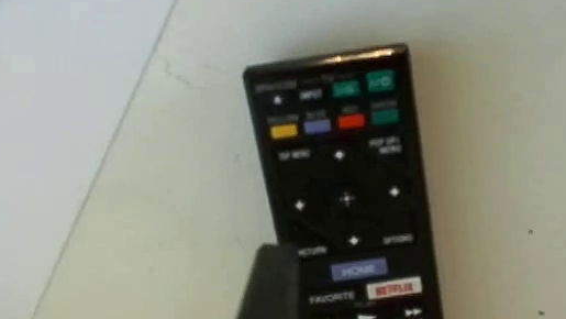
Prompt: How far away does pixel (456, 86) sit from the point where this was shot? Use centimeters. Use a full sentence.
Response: Looking through the camera, pixel (456, 86) is about 23.2 cm away.

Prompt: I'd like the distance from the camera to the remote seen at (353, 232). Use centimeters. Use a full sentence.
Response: Looking through the camera, the remote seen at (353, 232) is about 23.1 cm away.

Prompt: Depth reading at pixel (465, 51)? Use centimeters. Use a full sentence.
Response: The distance between the lens and pixel (465, 51) is 22.8 cm.

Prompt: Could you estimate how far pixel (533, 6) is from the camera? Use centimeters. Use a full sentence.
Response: From the lens, pixel (533, 6) is about 22.2 cm away.

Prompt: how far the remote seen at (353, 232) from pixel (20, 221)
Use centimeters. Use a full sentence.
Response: The 3D distance between the remote seen at (353, 232) and pixel (20, 221) comes to 10.6 cm.

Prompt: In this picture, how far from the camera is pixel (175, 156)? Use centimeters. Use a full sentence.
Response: The distance from the camera to pixel (175, 156) is 24.7 cm.

